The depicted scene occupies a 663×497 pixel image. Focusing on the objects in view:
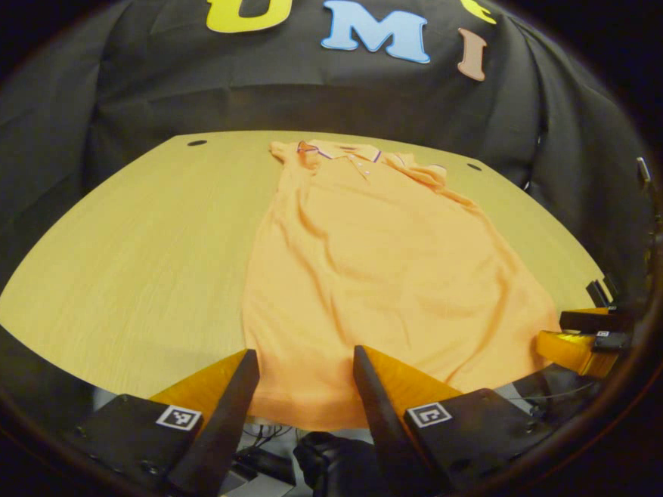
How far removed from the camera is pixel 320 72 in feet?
1.89

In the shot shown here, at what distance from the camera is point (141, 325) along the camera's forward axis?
5.82 inches

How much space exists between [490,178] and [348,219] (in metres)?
0.64

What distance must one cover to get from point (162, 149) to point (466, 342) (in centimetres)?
80.6

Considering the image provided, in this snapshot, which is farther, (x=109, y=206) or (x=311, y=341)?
(x=109, y=206)

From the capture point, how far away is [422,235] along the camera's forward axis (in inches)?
12.04

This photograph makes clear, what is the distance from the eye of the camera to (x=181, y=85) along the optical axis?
521 millimetres

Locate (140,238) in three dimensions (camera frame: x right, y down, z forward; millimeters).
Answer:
(-235, -15, 230)

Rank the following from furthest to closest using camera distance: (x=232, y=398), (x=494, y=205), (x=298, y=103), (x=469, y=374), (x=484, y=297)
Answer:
(x=298, y=103)
(x=494, y=205)
(x=484, y=297)
(x=469, y=374)
(x=232, y=398)

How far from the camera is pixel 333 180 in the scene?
1.296ft

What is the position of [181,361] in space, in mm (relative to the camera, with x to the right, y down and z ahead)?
(-109, 97, 135)

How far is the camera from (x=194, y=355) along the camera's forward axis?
5.61 inches

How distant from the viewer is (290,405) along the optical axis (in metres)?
0.13

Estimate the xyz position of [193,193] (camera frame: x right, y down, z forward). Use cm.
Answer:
(-21.4, -9.9, 32.5)

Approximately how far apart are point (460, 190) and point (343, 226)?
352 millimetres

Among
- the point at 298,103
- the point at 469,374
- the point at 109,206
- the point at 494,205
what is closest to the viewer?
the point at 469,374

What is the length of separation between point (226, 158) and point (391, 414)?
1.806 feet

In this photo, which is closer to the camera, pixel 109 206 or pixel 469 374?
pixel 469 374

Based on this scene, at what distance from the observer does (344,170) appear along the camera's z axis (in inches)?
17.42

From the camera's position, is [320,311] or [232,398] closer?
[232,398]

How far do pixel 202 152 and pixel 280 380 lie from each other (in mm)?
575

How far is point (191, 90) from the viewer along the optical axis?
545 mm

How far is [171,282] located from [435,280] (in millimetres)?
269
